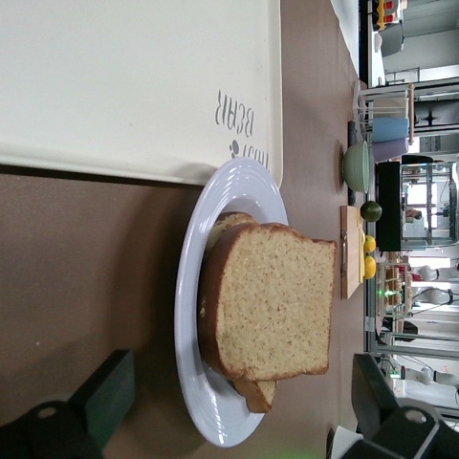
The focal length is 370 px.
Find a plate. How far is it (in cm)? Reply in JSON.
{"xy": [241, 185], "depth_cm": 29.0}
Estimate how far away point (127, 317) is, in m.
0.211
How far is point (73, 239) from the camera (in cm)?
17.6
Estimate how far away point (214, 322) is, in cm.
22.3
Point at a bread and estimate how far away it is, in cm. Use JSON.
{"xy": [267, 277], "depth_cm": 26.0}
